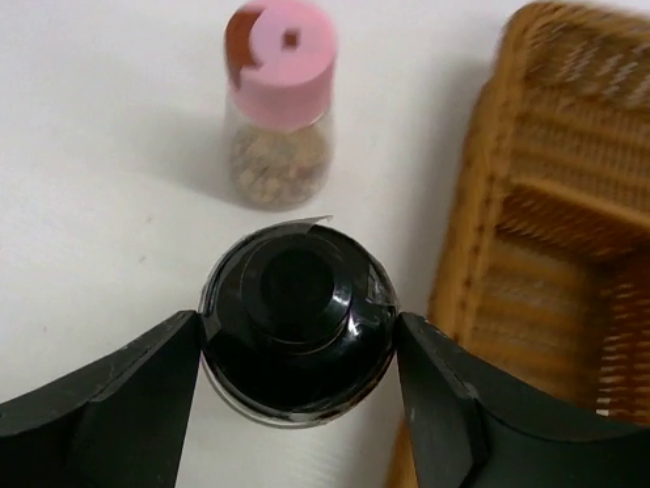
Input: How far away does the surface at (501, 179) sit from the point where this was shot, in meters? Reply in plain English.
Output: Relative to the camera, the surface at (501, 179) sits at a depth of 0.255 m.
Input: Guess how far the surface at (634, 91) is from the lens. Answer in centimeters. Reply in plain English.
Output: The distance between the lens and the surface at (634, 91) is 32.4 cm.
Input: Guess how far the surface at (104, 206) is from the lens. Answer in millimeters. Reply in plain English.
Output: Measured from the camera, the surface at (104, 206) is 294 mm away.
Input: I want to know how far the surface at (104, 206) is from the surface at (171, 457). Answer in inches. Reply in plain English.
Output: Measured point to point, the surface at (104, 206) and the surface at (171, 457) are 8.4 in apart.
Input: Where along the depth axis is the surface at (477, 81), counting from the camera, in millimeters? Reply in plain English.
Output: The estimated depth of the surface at (477, 81) from the camera is 348 mm.
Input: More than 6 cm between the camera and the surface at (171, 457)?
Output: Yes.
